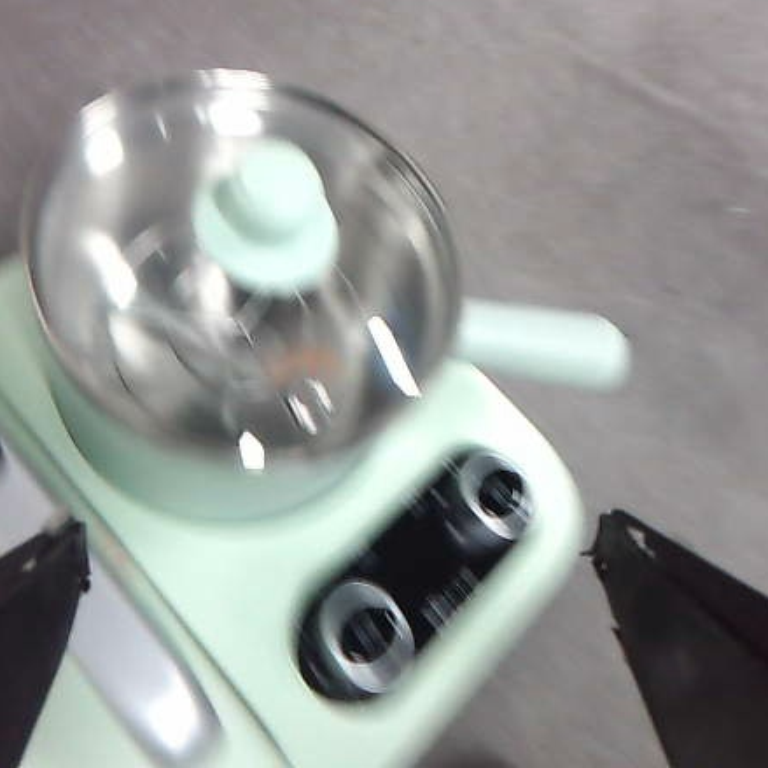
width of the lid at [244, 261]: 15 centimetres
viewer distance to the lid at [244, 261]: 26 centimetres
